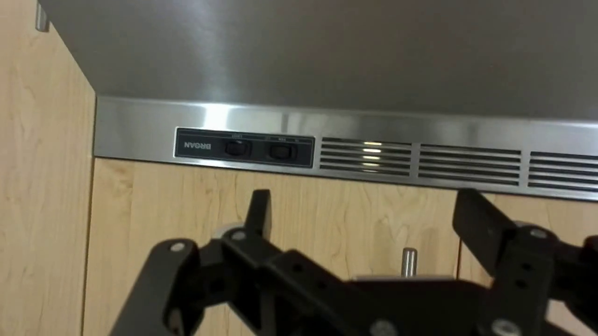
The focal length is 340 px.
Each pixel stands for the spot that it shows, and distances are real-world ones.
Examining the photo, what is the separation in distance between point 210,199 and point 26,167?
229mm

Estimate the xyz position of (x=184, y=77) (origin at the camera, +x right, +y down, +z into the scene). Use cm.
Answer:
(-10.4, -8.2, 30.5)

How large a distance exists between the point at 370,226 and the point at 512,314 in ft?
0.805

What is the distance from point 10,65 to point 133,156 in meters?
0.199

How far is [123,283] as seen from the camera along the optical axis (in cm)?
36.7

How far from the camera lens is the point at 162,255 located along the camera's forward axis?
0.103 meters

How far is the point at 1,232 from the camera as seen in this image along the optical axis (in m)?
0.399

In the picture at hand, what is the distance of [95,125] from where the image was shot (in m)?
0.372

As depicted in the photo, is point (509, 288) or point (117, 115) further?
point (117, 115)

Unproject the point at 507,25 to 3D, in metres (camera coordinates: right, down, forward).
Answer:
(0.125, -0.087, 0.208)

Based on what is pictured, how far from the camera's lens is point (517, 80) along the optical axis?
9.81 inches

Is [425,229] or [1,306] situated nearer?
[425,229]

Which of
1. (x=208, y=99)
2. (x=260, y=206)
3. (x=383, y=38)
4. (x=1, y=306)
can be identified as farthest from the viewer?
(x=1, y=306)

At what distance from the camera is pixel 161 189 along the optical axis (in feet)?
1.175

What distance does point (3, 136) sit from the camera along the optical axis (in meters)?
0.401

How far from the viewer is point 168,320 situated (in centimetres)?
7.9

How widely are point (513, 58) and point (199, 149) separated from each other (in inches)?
10.94

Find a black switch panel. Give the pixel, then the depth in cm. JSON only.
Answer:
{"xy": [260, 149], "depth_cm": 33.4}
